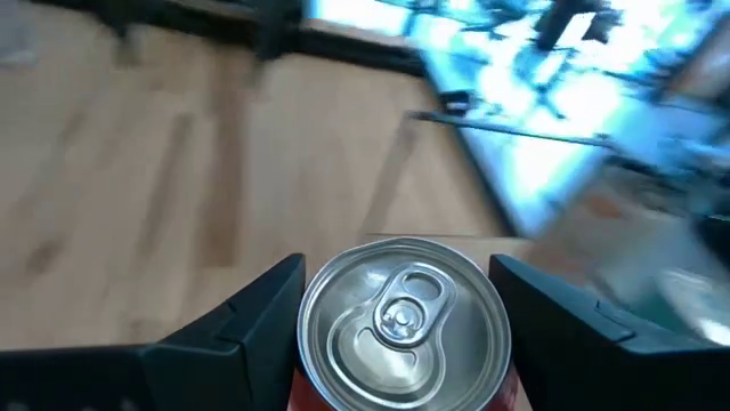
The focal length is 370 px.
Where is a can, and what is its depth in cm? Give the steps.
Position in the image: (404, 338)
Opposite edges: (298, 324), (508, 324)
Size in pixels = 508 - 298 = 210 px
Physical size ≈ 4.9 cm
Distance from the camera = focal length × physical size / size in pixels = 370 × 4.9 / 210 = 8.6 cm
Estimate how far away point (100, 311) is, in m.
0.289
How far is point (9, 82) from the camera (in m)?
0.424
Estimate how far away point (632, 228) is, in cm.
23.7
